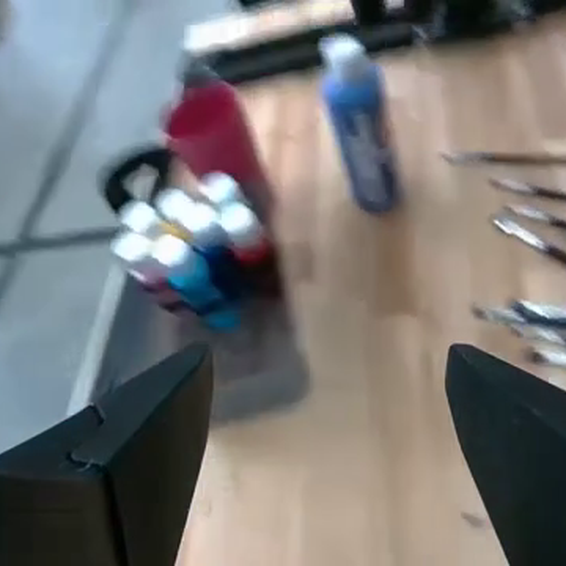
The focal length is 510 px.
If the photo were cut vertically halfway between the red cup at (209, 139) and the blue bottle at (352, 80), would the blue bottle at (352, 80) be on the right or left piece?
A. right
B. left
A
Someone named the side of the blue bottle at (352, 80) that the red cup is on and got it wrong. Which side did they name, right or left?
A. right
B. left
A
